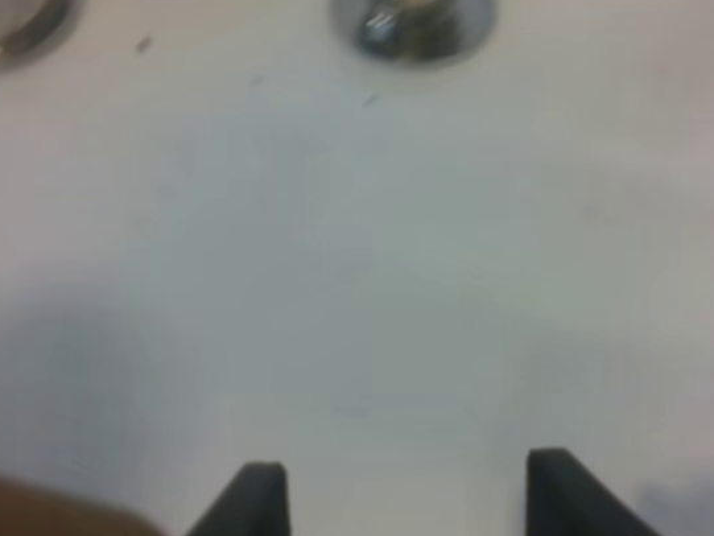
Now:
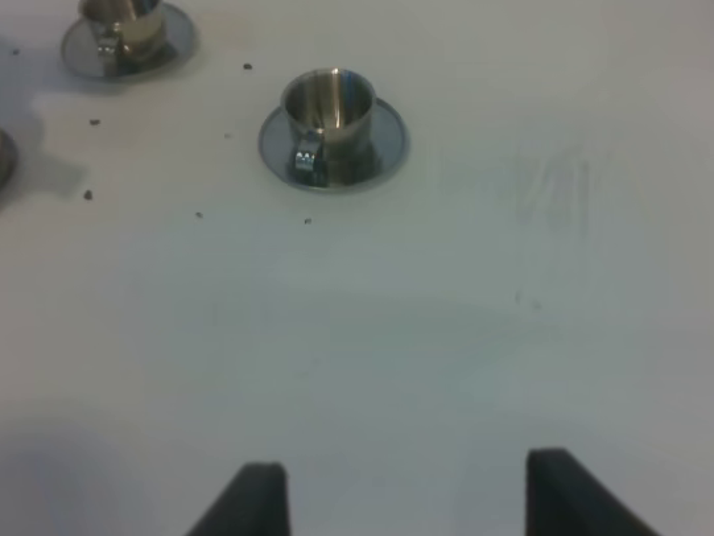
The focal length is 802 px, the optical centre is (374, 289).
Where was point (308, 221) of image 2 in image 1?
[376, 97]
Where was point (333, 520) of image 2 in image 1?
[372, 422]
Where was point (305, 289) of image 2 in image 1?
[366, 174]
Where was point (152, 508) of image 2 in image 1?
[190, 387]
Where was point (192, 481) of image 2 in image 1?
[232, 364]
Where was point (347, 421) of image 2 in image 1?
[396, 321]
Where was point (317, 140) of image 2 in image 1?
[395, 5]
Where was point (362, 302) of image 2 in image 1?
[425, 195]
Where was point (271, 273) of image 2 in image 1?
[331, 153]
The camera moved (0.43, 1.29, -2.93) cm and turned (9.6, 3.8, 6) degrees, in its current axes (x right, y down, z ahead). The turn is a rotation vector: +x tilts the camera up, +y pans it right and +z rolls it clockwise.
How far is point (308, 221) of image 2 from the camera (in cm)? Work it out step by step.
Match in image 1: (376, 97)
Lens distortion: small
With the camera's turn undone = (376, 97) rotated by (-9.6, -3.8, -6) degrees = (311, 238)
Disparity in y = 238 − 221 = 17 px
Pixels from centre = 238 − 289 = -51 px
Depth = (focal length × move down − pixels from centre × move ahead) ÷ disparity = (802 × 1.29 − (-51) × (-2.93)) ÷ 17 = (1034.58 − 149.43) ÷ 17 = 885.15 ÷ 17 = 52.1 cm
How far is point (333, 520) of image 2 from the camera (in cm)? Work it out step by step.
Match in image 1: (372, 422)
Lens distortion: small
With the camera's turn undone = (372, 422) rotated by (-9.6, -3.8, -6) degrees = (339, 568)
Disparity in y = 568 − 520 = 48 px
Pixels from centre = 568 − 289 = 279 px
Depth = (focal length × move down − pixels from centre × move ahead) ÷ disparity = (802 × 1.29 − 279 × (-2.93)) ÷ 48 = (1034.58 − (-817.47)) ÷ 48 = 1852.05 ÷ 48 = 38.6 cm
